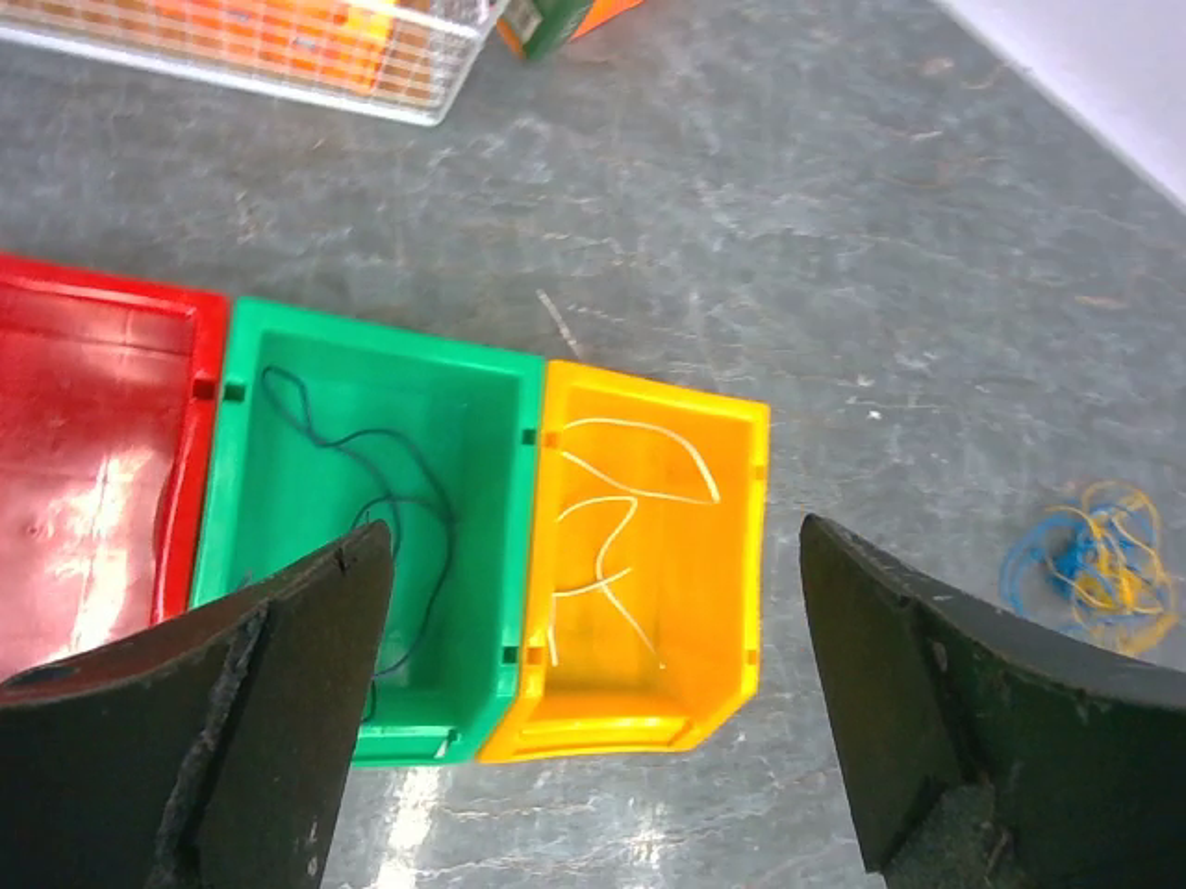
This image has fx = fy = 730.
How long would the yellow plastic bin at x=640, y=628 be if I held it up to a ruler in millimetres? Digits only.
177
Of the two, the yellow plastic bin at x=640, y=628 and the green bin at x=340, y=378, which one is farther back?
yellow plastic bin
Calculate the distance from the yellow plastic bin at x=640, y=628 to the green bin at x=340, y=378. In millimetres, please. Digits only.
204
